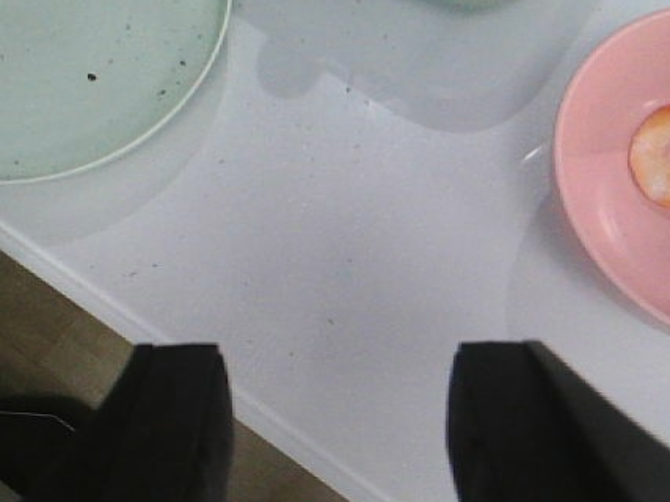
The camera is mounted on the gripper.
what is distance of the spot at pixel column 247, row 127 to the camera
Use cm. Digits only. 34.6
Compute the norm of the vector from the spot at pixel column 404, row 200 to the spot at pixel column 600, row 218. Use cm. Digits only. 8.2
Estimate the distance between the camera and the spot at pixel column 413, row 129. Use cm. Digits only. 34.8
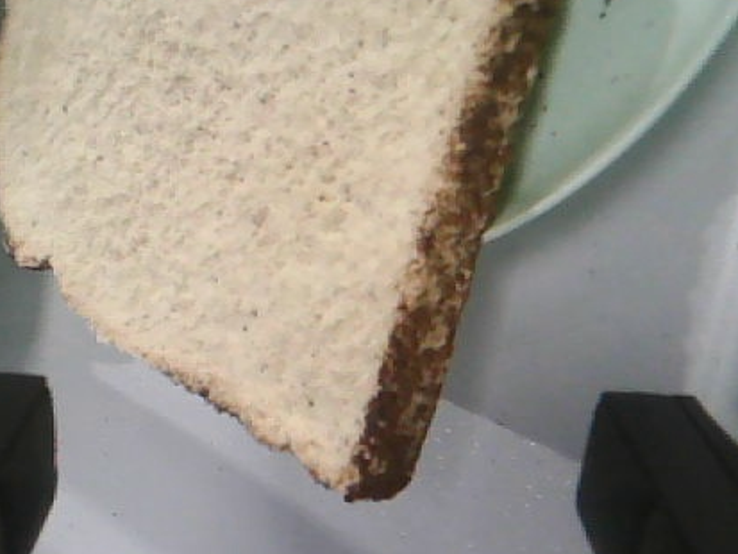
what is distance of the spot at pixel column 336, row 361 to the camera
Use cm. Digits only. 15.8
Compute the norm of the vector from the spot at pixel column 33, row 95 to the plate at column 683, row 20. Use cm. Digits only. 15.0
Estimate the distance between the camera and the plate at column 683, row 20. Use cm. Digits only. 14.6
